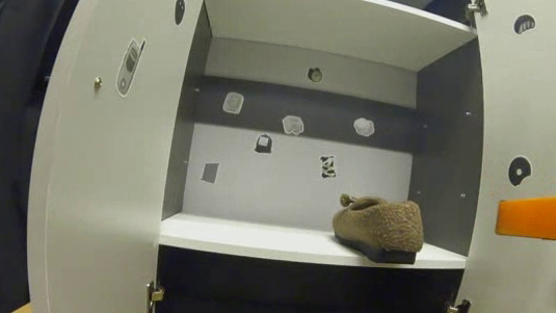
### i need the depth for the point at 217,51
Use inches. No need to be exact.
The point at 217,51 sits about 28 in away.

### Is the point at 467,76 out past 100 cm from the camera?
No.

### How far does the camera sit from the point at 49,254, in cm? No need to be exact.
15 cm, roughly.

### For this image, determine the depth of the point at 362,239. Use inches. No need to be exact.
The point at 362,239 sits about 17 in away.

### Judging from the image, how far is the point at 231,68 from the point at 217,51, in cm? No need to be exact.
It's about 6 cm.

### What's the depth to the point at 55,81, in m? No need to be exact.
It's about 0.16 m away.

